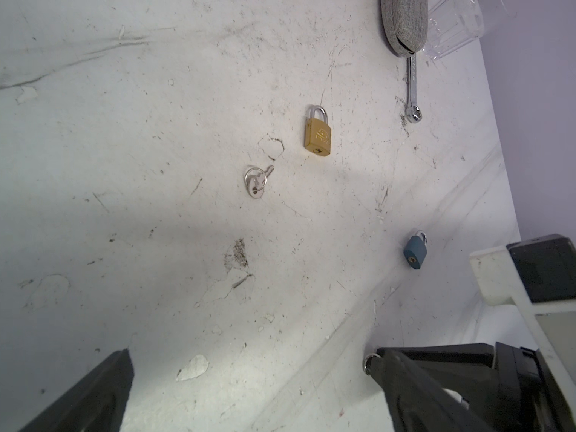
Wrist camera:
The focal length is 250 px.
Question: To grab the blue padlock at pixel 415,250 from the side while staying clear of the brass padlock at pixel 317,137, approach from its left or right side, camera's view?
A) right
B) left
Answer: A)

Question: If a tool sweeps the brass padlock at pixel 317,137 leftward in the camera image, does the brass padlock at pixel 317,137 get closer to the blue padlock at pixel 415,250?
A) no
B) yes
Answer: A)

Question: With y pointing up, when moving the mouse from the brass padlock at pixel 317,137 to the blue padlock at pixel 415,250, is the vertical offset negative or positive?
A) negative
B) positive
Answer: A)

